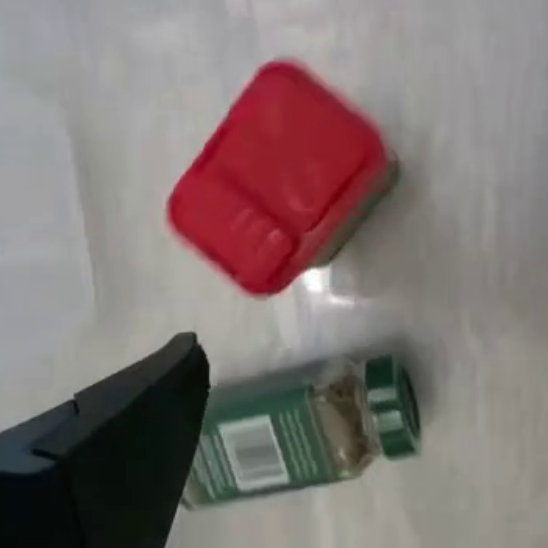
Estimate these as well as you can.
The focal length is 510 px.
Determine the left-right offset of the red tin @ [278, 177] from the fingertips. (Unit: mm) Roughly is fine.
Answer:
Left by 27 millimeters
What two moves in the plane perpendicular to the gripper's axis would put the TCP in line with the green-lidded jar, in mm? Roughly is fine.
Answer:
Left by 25 millimeters, down by 74 millimeters
Would moving the gripper 70 millimeters in its pointing direction leave it still before the red tin? Reply YES or NO.
Answer:
NO
In the direction the fingers point, how far is the green-lidded jar ahead of the jaws, in mm? Roughly is fine.
Answer:
67 millimeters
